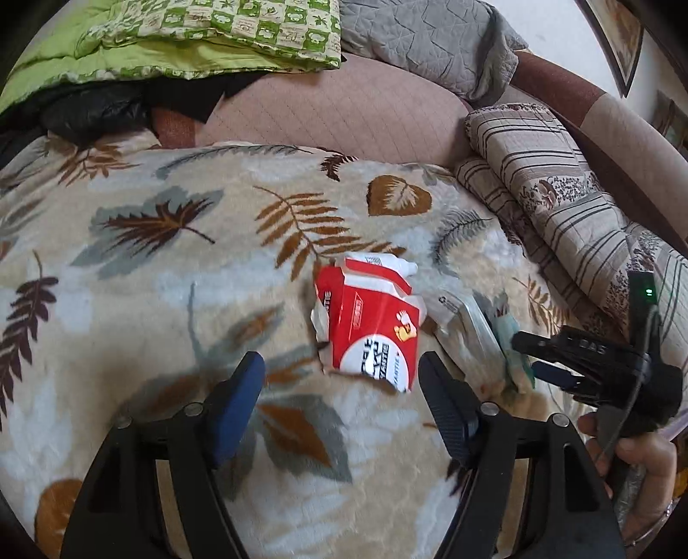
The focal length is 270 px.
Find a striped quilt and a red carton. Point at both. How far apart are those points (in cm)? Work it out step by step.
Striped quilt: at (559, 207), depth ≈ 36.7 cm
Red carton: at (370, 331), depth ≈ 17.6 cm
Gap in the image plane ≈ 44.3 cm
Depth gap = 36.7 - 17.6 = 19.1 cm
Distance = √(gap in the image plane² + depth gap²) = √(44.3² + 19.1²) = 48.2 cm
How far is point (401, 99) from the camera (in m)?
0.434
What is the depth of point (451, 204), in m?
0.435
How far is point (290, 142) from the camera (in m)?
0.413
